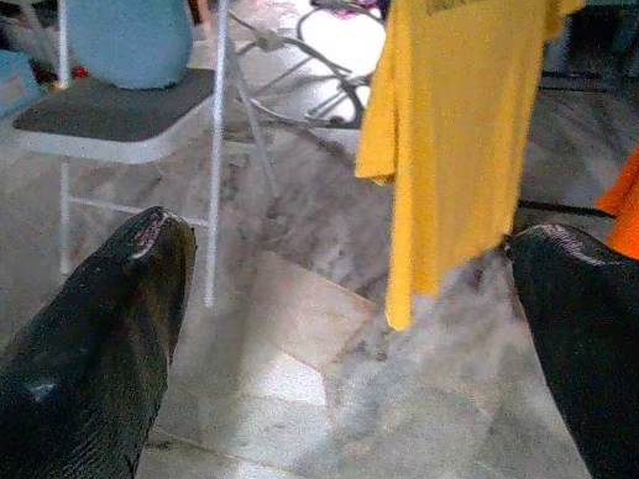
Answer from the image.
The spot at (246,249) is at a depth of 120.9 centimeters.
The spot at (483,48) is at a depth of 66.1 centimeters.
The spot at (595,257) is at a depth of 8.1 centimeters.
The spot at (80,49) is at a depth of 101.8 centimeters.
